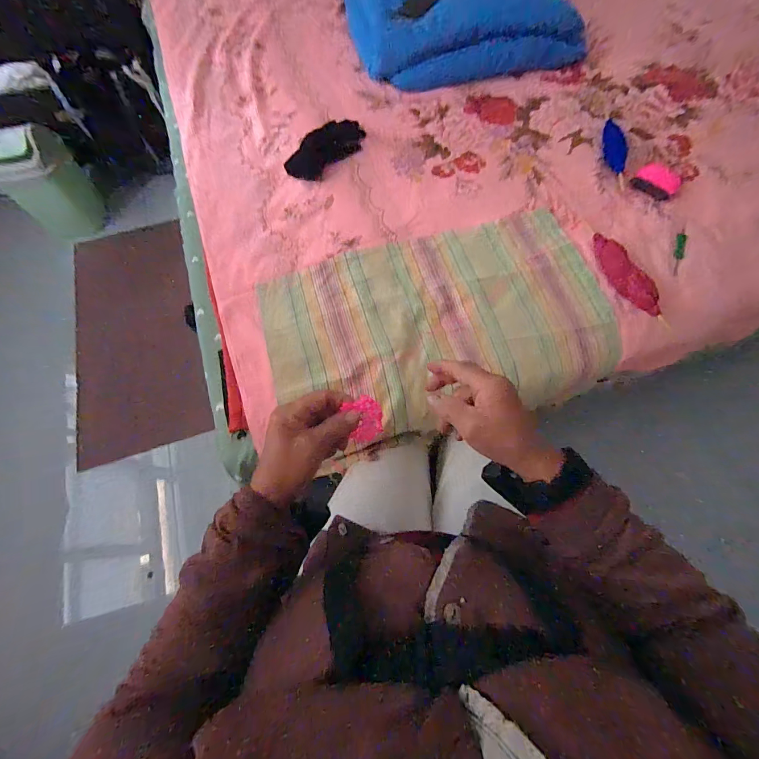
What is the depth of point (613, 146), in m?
0.783
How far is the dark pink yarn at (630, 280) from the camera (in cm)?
62.6
